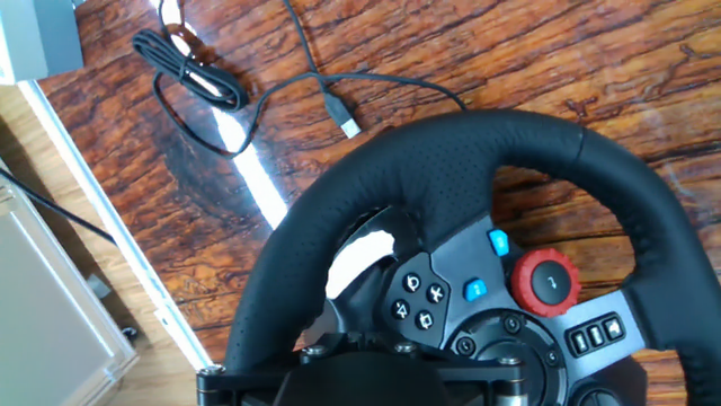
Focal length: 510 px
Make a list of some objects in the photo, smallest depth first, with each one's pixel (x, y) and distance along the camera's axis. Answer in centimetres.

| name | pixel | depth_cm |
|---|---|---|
| black racing steering wheel | [441, 170] | 25.1 |
| black USB cable | [214, 86] | 42.0 |
| gray box | [39, 38] | 42.7 |
| white cabinet | [59, 344] | 184.0 |

